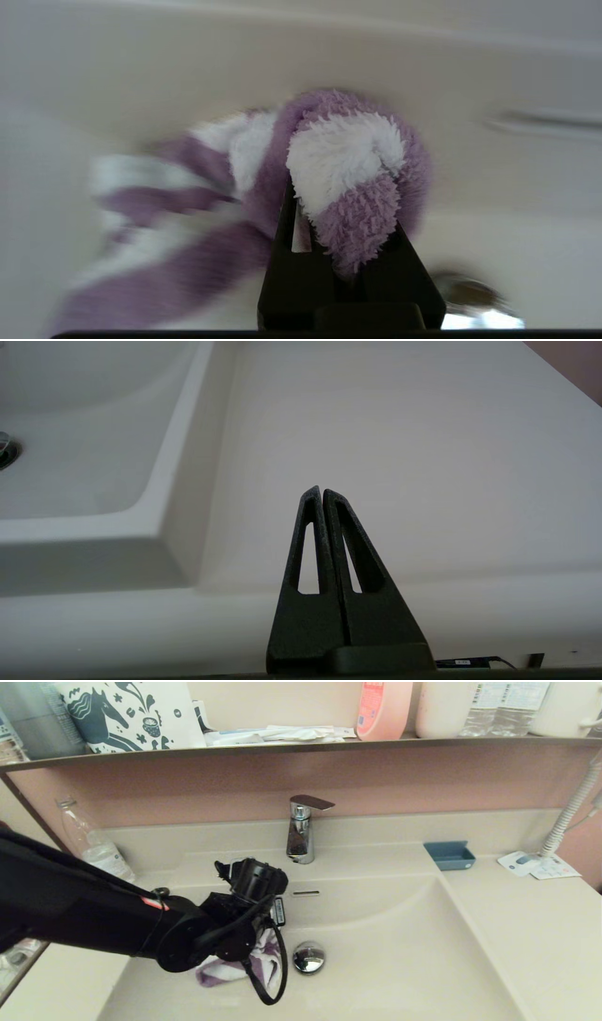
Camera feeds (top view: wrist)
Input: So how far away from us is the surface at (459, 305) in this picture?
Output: 7.7in.
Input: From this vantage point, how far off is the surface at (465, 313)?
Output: 7.6in.
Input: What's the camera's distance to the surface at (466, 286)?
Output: 7.9in.
